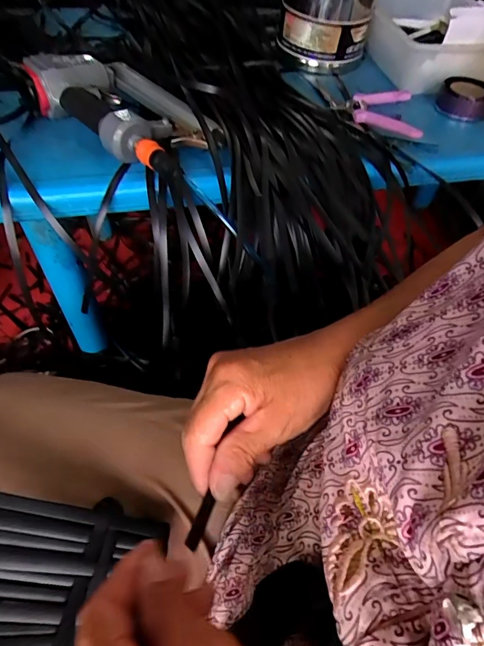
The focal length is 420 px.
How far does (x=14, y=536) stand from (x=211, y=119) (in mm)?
484

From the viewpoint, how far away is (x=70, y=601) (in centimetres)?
26.8

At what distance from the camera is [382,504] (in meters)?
0.197

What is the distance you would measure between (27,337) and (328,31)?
83.8cm

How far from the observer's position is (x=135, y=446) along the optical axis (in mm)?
356

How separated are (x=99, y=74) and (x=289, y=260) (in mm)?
359

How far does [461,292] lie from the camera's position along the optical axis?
21.3 cm

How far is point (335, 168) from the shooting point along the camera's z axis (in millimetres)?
543

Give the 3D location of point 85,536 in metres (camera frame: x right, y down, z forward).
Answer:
(-0.107, 0.146, 0.289)

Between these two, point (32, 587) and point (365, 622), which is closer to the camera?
point (365, 622)

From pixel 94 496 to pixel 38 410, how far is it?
0.289ft

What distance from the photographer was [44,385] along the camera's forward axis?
1.293 ft

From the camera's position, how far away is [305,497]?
24.3 cm

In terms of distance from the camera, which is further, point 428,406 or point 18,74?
point 18,74

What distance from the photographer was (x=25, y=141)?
0.531 meters

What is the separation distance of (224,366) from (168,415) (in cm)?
15.1

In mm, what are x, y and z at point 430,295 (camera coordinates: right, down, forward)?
(106, -16, 234)

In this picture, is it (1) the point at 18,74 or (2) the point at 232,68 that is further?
(2) the point at 232,68

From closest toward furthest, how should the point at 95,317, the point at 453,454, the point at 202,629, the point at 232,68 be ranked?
the point at 453,454, the point at 202,629, the point at 232,68, the point at 95,317

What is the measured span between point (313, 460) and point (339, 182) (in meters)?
0.401

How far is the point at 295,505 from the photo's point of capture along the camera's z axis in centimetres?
24.6

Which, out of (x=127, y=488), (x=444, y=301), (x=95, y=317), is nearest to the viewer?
(x=444, y=301)

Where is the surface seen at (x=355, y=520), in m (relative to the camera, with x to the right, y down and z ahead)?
(0.054, 0.094, 0.200)
